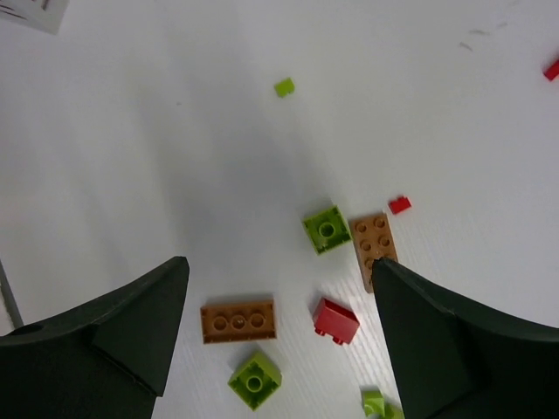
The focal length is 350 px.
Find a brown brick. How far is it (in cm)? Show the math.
Position in the image: (241, 322)
Endpoints: (201, 325), (275, 319)
Size in the image = sqrt((275 - 201)^2 + (325 - 319)^2) = 74 px
Physical size: about 6.4 cm
Depth = focal length * physical size / size in the image = 350 * 6.4 / 74 = 30.3 cm
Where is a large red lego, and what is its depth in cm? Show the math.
Position in the image: (334, 320)
Endpoints: (329, 334), (342, 307)
Size in the image = sqrt((342 - 329)^2 + (334 - 307)^2) = 30 px
Physical size: about 2.5 cm
Depth = focal length * physical size / size in the image = 350 * 2.5 / 30 = 29.2 cm
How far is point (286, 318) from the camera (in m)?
0.301
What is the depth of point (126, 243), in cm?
31.0
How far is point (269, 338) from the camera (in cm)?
29.0
